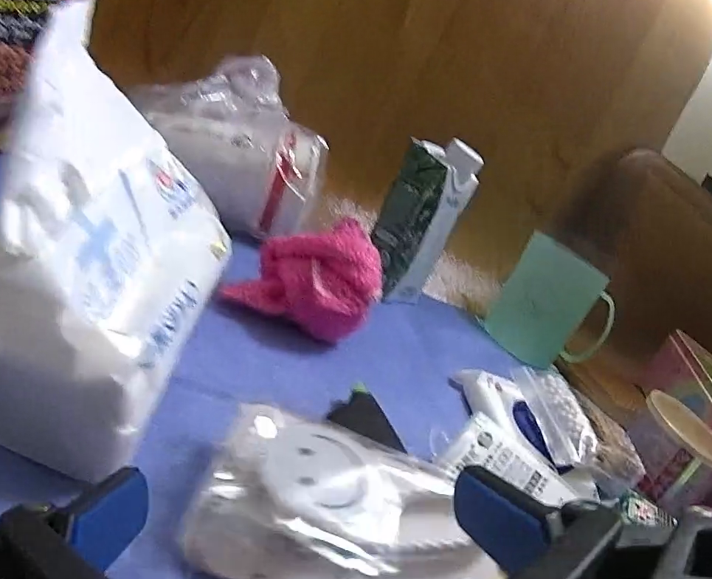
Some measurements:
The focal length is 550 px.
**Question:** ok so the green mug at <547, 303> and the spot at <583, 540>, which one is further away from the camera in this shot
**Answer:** The green mug at <547, 303>

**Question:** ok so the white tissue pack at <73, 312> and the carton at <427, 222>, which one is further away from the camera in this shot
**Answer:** The carton

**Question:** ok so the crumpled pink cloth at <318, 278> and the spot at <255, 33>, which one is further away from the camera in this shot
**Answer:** The spot at <255, 33>

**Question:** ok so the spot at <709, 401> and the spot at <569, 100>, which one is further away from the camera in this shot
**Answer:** The spot at <569, 100>

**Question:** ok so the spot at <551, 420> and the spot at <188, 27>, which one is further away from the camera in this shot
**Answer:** The spot at <188, 27>

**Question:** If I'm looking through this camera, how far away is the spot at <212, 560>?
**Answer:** 13.8 cm

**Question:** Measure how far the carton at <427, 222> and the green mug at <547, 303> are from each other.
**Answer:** 13.5 cm

